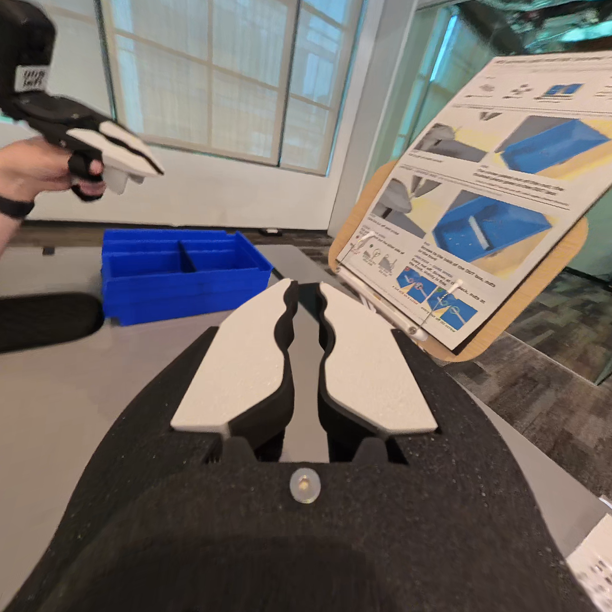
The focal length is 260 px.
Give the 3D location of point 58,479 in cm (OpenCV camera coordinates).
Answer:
(-24.9, 17.4, 26.1)

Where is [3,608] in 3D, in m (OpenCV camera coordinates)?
(-0.227, 0.227, 0.195)

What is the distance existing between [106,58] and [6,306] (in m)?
2.620

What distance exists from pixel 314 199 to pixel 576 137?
11.182 feet

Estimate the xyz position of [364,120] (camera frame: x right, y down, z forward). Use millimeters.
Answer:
(692, -2201, 3067)

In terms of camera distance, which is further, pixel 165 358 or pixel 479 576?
pixel 165 358

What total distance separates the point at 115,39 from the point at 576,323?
16.835 feet

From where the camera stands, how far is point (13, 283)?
0.480 metres

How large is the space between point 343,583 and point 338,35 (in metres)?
3.904

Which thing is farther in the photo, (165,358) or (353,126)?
(353,126)

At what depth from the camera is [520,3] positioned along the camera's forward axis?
8.394 feet

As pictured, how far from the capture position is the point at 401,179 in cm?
45.5

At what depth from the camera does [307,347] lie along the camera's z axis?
506 mm

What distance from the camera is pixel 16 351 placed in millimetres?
370

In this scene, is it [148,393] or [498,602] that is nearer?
[498,602]

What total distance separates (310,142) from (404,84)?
1206 millimetres

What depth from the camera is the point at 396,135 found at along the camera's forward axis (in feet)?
10.439

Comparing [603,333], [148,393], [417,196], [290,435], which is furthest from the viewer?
[603,333]

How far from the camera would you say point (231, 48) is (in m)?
2.291

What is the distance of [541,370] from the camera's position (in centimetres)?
196.9

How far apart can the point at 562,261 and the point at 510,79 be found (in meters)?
0.321

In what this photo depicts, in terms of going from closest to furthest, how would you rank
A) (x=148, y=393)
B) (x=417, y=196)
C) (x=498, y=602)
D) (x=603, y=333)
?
(x=498, y=602) → (x=148, y=393) → (x=417, y=196) → (x=603, y=333)

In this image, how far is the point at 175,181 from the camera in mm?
2544
